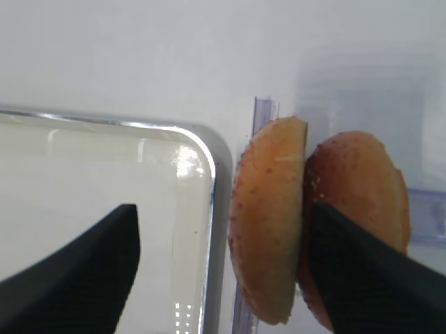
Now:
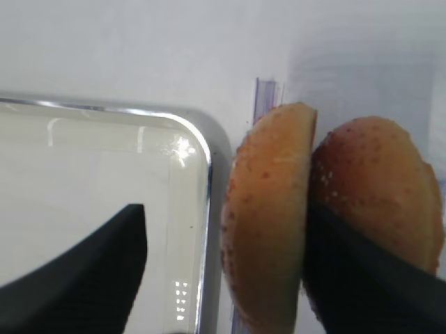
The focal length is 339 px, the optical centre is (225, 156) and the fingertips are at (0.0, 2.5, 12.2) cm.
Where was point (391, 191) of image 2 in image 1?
[367, 191]
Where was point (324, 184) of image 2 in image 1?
[313, 188]
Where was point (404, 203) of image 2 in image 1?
[377, 201]
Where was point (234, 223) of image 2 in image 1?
[242, 212]
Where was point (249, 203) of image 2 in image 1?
[256, 194]
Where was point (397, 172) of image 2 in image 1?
[372, 176]
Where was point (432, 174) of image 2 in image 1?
[401, 178]
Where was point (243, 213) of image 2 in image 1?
[250, 202]
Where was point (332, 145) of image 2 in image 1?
[320, 154]
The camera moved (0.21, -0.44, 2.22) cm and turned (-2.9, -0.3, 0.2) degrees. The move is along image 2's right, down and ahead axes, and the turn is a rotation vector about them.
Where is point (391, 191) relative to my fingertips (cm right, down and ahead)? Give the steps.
In image 1: (367, 191)
Lens distortion: small
With the camera's turn undone = (367, 191) rotated by (2.9, 0.3, -0.2) degrees = (369, 173)
Parallax in x = 369 - 391 = -22 px
Pixels from centre = 369 - 225 = 144 px
Depth = (focal length * move right - pixels from centre * move ahead) / parallax = (339 * 0.21 - 144 * 2.22) / (-22) = (71.19 - 319.68) / (-22) = -248.49 / (-22) = 11.3 cm
Right of the camera = (x - centre x) * depth / focal length = (391 - 225) * 11.3 / 339 = 5.5 cm
Down from the camera = (y - centre y) * depth / focal length = (191 - 156) * 11.3 / 339 = 1.2 cm
From the fingertips = (right, down, depth) - fingertips = (5.5, 1.2, 11.3) - (0.0, 2.5, 12.2) = (5.5, -1.3, -0.9) cm
If I closed now, would that point be between the fingertips? no
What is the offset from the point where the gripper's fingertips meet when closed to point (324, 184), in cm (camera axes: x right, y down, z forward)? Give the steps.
In image 1: (313, 188)
Lens distortion: small
With the camera's turn undone = (313, 188) rotated by (2.9, 0.3, -0.2) degrees = (315, 170)
Parallax in y = 170 - 184 = -14 px
Pixels from centre = 170 - 156 = 14 px
Depth = (focal length * move down - pixels from centre * move ahead) / parallax = (339 * (-0.44) - 14 * 2.22) / (-14) = (-149.16 - 31.08) / (-14) = -180.24 / (-14) = 12.9 cm
Right of the camera = (x - centre x) * depth / focal length = (324 - 225) * 12.9 / 339 = 3.8 cm
Down from the camera = (y - centre y) * depth / focal length = (184 - 156) * 12.9 / 339 = 1.1 cm
From the fingertips = (right, down, depth) - fingertips = (3.8, 1.1, 12.9) - (0.0, 2.5, 12.2) = (3.8, -1.4, 0.7) cm
If I closed now, would that point be between the fingertips? maybe
